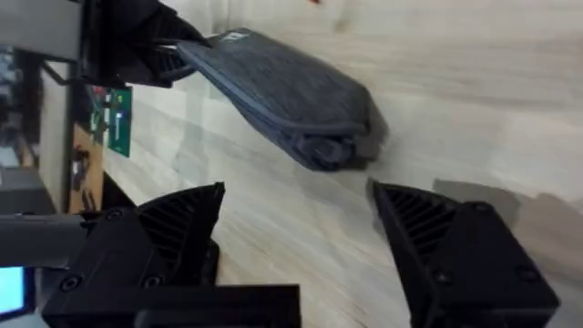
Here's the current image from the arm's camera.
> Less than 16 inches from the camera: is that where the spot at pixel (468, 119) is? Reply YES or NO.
YES.
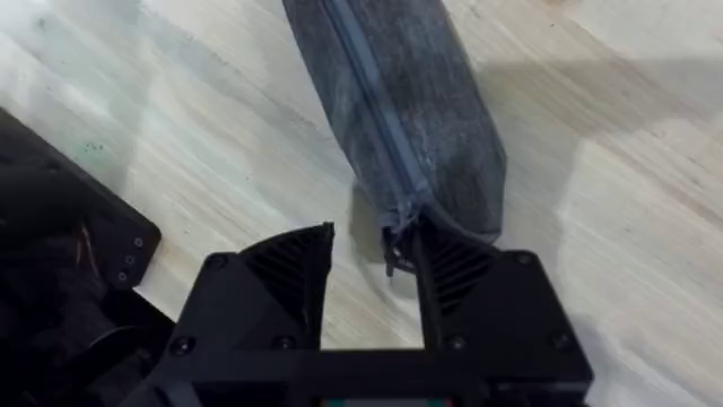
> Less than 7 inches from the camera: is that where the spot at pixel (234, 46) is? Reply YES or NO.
NO.
